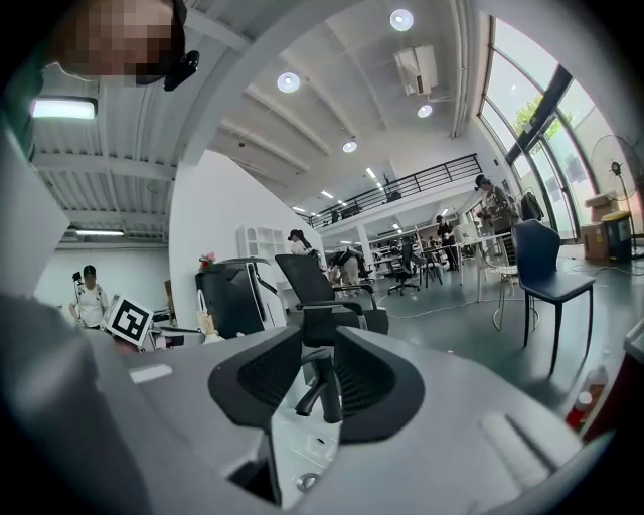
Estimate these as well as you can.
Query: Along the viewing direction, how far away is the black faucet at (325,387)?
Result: 24 centimeters
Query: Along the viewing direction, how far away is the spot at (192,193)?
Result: 144 centimeters
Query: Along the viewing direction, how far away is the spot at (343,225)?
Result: 581 centimeters
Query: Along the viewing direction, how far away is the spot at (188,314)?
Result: 111 centimeters
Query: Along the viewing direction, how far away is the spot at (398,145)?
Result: 457 centimeters
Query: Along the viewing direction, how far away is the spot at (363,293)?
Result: 367 centimeters
